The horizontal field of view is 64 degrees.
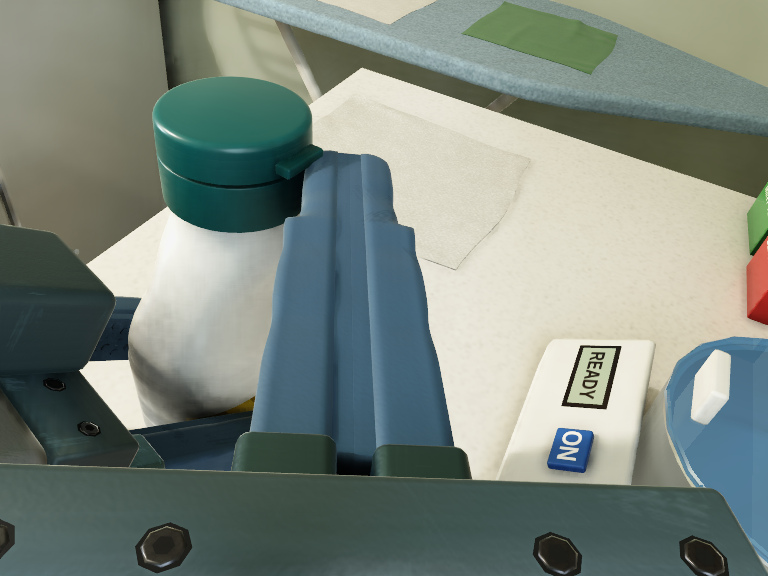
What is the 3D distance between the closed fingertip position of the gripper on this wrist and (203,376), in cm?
6.7

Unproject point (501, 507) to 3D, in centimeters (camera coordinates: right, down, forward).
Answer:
(1.2, 2.3, 6.3)

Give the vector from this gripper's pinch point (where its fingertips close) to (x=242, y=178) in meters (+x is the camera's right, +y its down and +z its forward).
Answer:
(-0.024, 0.003, -0.020)

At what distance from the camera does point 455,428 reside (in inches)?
13.88

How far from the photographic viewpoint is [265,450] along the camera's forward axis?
74 mm

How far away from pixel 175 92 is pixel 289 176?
0.040 metres

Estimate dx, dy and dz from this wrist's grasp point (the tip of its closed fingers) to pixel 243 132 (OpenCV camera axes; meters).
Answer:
(-0.023, -0.008, -0.020)

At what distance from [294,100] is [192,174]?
0.113 feet

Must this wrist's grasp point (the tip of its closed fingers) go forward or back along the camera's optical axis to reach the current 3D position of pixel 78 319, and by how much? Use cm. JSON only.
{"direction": "back", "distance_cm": 3.3}

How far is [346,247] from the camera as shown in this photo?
0.398ft

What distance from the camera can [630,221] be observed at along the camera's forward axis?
53.6cm

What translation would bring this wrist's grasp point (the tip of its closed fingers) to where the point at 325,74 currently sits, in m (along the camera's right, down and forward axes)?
(-0.127, -0.471, 1.267)

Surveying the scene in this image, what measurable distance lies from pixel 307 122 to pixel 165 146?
0.035 m

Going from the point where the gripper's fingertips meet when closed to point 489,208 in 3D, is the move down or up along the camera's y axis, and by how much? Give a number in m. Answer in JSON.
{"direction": "up", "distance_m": 0.039}

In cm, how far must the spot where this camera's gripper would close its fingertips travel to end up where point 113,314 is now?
9.2

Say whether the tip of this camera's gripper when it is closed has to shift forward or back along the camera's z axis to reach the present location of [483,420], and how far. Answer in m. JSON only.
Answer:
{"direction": "forward", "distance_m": 0.194}

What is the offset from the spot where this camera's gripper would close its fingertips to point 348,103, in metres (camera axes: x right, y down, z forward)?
(-0.026, -0.159, 0.459)

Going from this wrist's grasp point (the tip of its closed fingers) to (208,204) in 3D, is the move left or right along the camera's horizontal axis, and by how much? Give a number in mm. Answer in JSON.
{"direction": "left", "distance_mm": 33}

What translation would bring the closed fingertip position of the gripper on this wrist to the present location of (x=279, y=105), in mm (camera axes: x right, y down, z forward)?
(-17, -18, -8)

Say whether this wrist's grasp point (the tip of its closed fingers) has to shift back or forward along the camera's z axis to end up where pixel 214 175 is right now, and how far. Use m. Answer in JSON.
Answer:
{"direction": "back", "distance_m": 0.021}
